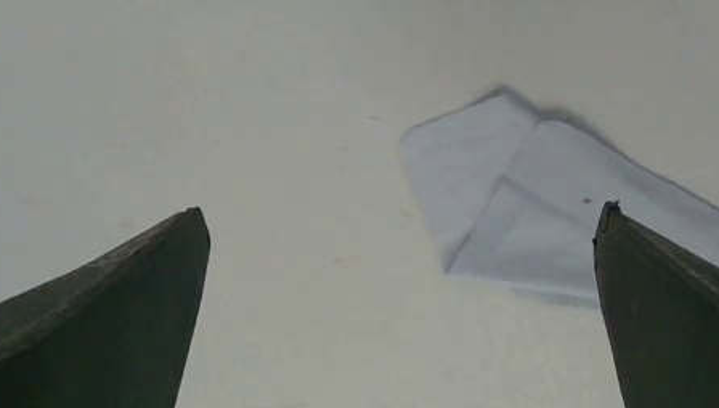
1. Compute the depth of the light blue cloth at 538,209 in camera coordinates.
Depth: 10.3 inches.
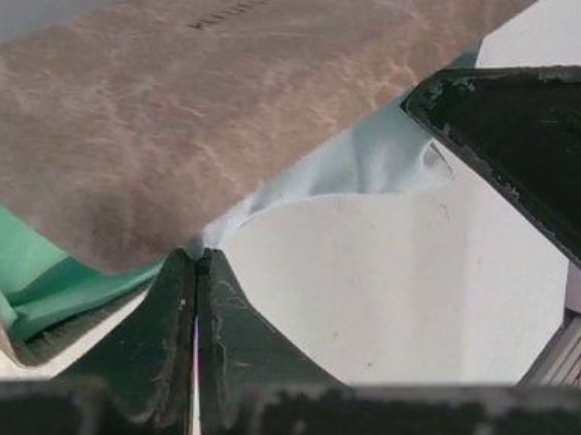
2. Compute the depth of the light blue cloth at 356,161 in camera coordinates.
Depth: 7.2 inches.
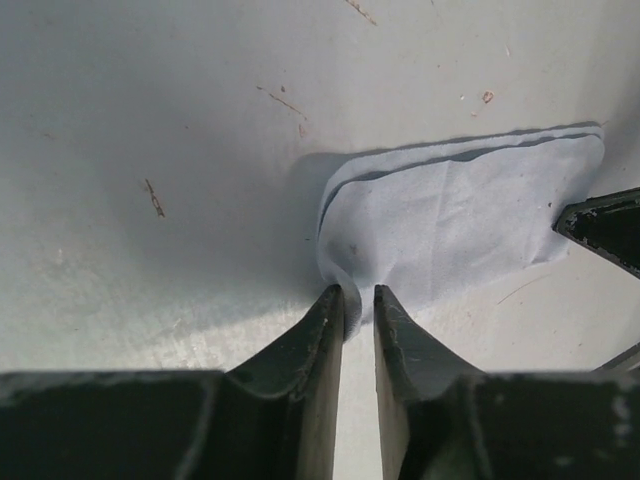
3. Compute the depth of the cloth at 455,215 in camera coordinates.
Depth: 6.1 inches.
